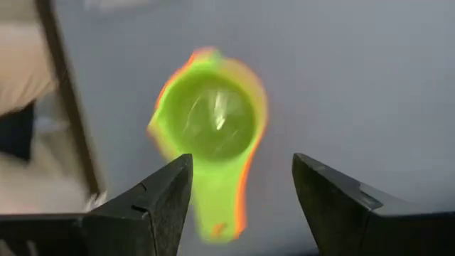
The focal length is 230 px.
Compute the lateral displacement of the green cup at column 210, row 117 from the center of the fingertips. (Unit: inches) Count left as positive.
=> 1.0
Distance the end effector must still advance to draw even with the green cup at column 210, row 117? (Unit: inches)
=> 3.3
